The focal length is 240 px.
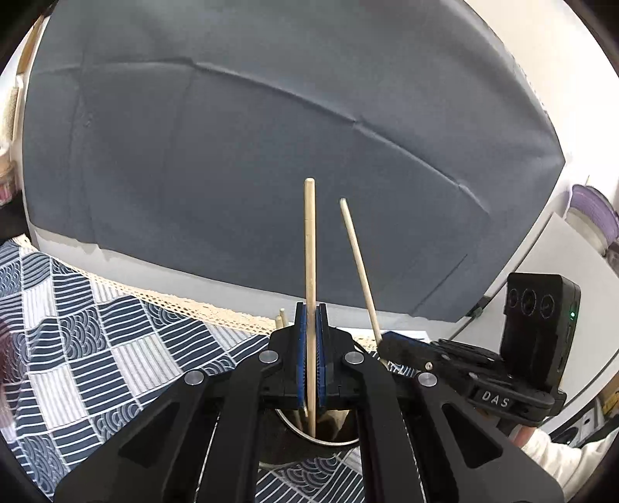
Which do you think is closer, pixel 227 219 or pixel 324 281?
pixel 227 219

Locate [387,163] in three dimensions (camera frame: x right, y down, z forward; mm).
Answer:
(108, -121, 301)

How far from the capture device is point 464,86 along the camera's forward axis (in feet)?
0.771

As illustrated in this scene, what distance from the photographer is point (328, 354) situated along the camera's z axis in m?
0.081

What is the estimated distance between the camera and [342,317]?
463 mm

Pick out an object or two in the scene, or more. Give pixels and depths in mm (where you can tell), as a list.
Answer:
- pale wooden chopstick (310, 248)
- round metal holder (294, 430): 116 mm
- blue-and-white patterned tablecloth (97, 348)
- grey cloth backdrop (271, 136): 260 mm

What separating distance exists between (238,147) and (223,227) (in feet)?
0.385

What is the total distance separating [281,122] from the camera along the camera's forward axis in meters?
0.251

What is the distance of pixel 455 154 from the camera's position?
0.302 metres

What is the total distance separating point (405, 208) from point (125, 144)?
0.421 meters

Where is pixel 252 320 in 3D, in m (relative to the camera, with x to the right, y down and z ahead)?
(-0.090, 0.110, 0.366)

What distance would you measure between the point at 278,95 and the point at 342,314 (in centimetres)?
40.3

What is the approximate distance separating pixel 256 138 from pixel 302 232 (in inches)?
5.98

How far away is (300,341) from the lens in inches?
3.47

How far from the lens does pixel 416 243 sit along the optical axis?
398 mm

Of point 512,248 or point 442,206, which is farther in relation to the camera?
point 512,248

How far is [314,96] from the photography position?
0.778 ft

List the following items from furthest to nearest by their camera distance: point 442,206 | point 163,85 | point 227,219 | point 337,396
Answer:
1. point 442,206
2. point 227,219
3. point 163,85
4. point 337,396
